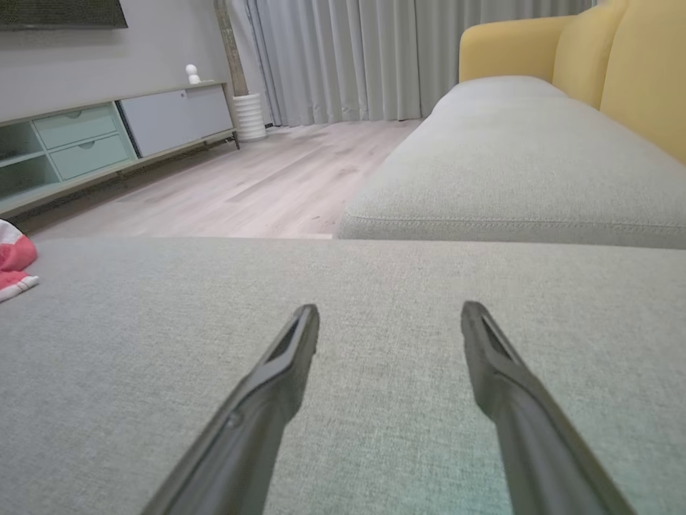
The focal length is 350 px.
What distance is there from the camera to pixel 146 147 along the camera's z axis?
227.4cm

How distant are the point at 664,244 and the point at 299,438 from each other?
45.4 cm

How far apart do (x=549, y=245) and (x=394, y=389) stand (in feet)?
0.71

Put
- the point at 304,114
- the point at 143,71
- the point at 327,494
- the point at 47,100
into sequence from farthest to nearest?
the point at 304,114
the point at 143,71
the point at 47,100
the point at 327,494

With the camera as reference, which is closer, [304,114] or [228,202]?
[228,202]

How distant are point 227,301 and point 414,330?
5.43 inches

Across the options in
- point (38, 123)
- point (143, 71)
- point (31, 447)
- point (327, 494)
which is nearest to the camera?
point (327, 494)

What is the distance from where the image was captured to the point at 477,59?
232.1cm

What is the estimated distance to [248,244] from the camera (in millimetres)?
378

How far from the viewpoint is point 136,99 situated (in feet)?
7.23

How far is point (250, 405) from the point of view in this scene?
0.240 feet

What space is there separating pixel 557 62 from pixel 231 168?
2.09 meters

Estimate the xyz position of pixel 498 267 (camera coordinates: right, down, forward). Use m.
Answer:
(0.118, 0.008, 0.256)

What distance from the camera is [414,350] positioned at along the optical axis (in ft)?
0.60

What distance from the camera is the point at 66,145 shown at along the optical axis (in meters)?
1.90

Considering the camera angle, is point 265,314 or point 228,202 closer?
point 265,314

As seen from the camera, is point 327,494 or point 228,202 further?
point 228,202

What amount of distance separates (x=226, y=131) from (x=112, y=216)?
4.254 ft

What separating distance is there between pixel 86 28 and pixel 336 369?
284.1 centimetres

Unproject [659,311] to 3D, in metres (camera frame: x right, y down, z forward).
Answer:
(0.186, 0.031, 0.183)

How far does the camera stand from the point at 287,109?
386.4 centimetres

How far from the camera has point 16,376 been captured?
0.22m

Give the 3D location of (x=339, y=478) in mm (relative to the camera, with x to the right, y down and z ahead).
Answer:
(-2, 85, 130)
